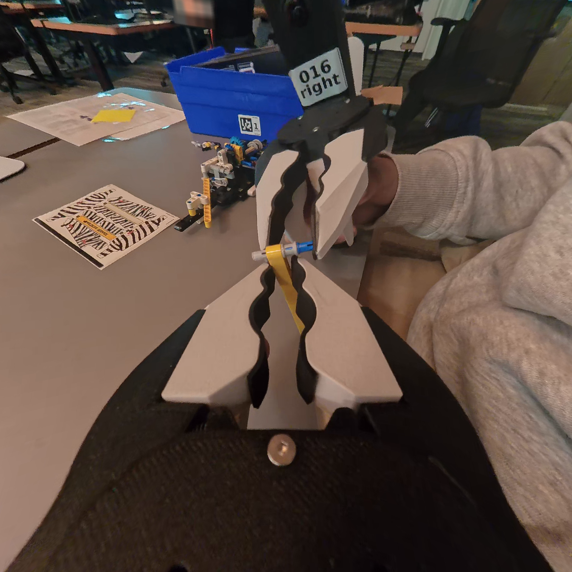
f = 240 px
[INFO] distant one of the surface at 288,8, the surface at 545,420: the surface at 288,8
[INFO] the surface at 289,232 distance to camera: 18.4 centimetres
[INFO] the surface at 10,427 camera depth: 15.9 centimetres
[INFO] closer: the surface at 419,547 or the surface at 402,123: the surface at 419,547
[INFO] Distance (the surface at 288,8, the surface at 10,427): 32.5 centimetres
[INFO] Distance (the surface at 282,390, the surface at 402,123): 242.4 centimetres
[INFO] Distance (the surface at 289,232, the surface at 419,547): 16.8 centimetres
